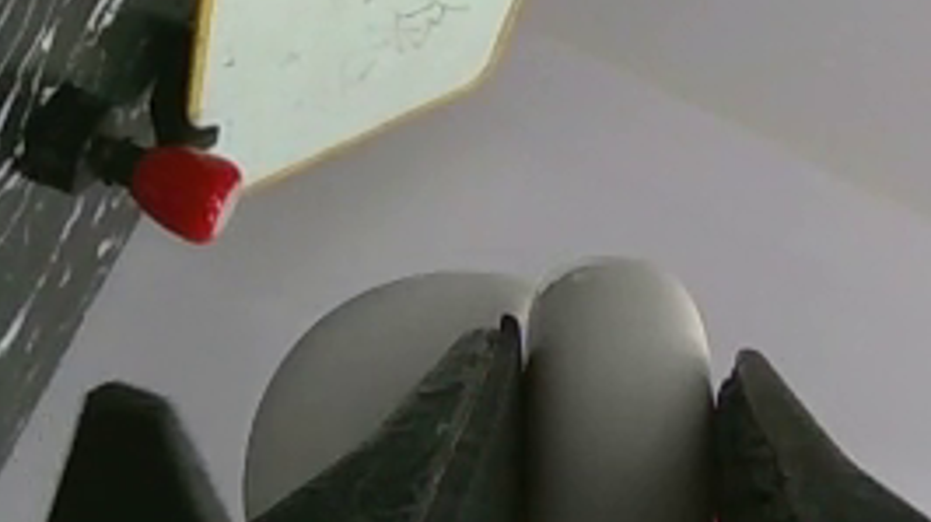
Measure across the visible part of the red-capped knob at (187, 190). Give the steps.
Real size ≈ 4.0 cm
Opposite edges: (138, 165), (229, 211)
Apparent size = sqrt((229 - 138)^2 + (211 - 165)^2) = 102 px
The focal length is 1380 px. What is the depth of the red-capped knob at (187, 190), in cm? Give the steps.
Distance = focal length * real size / apparent size = 1380 * 4.0 / 102 = 54.1 cm
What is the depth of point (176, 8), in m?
0.64
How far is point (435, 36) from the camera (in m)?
0.74
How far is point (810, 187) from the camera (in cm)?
89.5
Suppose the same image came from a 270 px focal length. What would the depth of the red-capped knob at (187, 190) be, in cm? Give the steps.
Distance = focal length * real size / apparent size = 270 * 4.0 / 102 = 10.6 cm
